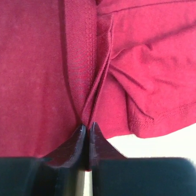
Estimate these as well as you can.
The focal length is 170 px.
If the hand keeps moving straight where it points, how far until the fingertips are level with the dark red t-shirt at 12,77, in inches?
1.2 in
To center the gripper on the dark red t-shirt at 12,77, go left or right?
left
